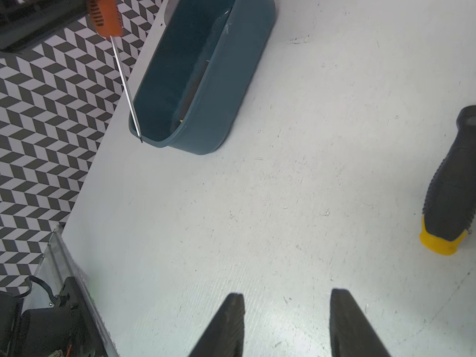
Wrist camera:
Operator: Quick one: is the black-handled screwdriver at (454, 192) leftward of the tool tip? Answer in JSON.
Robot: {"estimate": false}
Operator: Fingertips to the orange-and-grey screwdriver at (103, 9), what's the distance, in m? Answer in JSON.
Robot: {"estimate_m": 0.195}
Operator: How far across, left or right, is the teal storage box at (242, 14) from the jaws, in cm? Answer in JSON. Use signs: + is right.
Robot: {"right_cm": -3.6}
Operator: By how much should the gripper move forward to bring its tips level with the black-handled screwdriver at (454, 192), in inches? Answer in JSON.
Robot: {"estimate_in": 2.1}
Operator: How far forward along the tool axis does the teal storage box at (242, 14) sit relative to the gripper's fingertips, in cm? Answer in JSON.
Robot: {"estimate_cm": 24.7}
